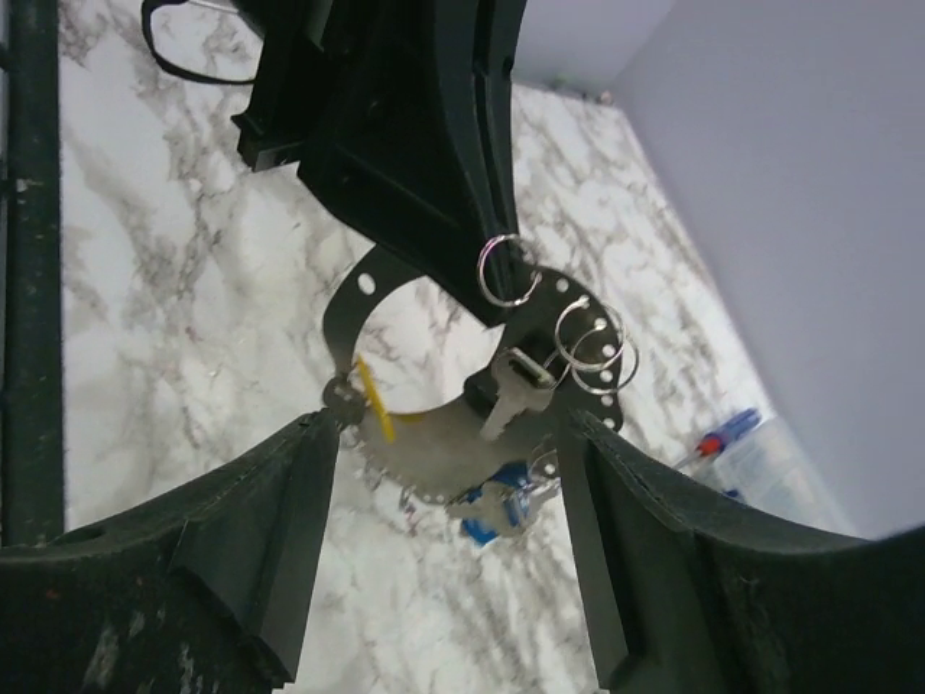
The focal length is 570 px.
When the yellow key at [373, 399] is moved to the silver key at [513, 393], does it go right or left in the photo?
Right
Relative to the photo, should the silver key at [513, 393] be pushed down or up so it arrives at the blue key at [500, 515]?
Down
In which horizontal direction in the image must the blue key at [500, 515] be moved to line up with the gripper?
Left
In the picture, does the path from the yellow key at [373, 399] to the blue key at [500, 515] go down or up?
Down
